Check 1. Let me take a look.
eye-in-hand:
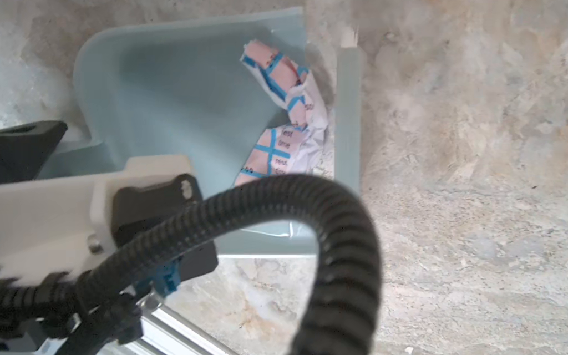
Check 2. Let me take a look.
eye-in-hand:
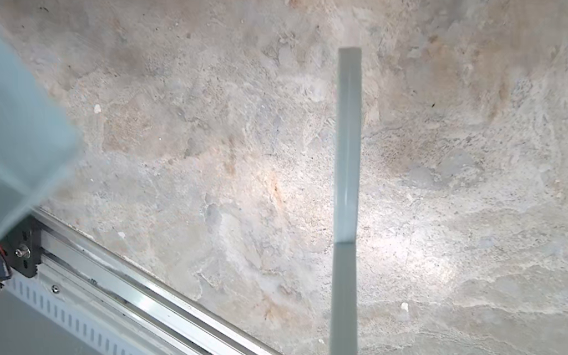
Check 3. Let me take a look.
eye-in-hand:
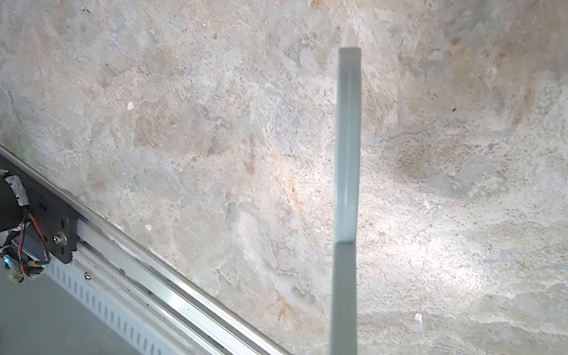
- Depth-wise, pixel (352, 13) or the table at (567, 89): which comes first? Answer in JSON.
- {"estimate": "table at (567, 89)"}
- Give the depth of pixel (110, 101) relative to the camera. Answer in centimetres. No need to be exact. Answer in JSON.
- {"estimate_cm": 38}
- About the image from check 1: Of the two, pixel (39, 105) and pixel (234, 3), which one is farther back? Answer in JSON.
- {"estimate": "pixel (39, 105)"}
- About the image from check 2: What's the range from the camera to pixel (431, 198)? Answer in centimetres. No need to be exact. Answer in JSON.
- {"estimate_cm": 24}
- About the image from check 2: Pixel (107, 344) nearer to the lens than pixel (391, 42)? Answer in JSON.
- {"estimate": false}
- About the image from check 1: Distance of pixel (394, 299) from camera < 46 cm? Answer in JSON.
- {"estimate": true}
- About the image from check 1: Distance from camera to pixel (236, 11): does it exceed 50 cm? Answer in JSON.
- {"estimate": false}
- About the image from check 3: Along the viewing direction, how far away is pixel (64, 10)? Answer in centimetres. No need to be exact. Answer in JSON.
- {"estimate_cm": 39}
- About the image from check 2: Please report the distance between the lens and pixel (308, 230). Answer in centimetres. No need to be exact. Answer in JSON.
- {"estimate_cm": 29}
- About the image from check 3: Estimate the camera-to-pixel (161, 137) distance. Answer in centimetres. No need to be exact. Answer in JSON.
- {"estimate_cm": 36}
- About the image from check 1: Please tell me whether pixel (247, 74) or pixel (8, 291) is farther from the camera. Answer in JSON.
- {"estimate": "pixel (247, 74)"}
